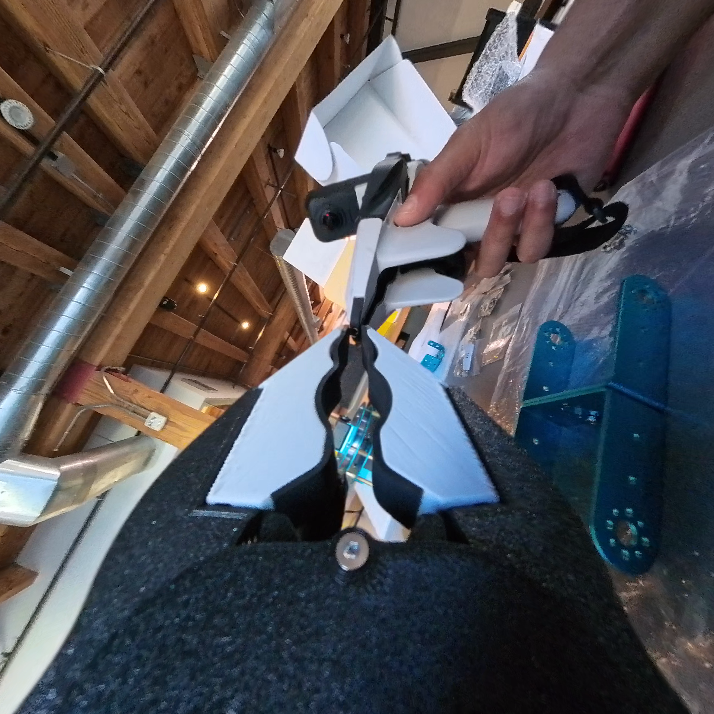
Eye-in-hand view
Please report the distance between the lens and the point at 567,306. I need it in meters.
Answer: Approx. 0.22 m
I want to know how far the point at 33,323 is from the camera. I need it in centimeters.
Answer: Approx. 252 cm
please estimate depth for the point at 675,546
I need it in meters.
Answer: Approx. 0.10 m
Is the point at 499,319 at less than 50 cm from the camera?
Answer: Yep
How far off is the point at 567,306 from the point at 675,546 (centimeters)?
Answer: Approx. 16 cm
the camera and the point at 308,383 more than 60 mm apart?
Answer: Yep
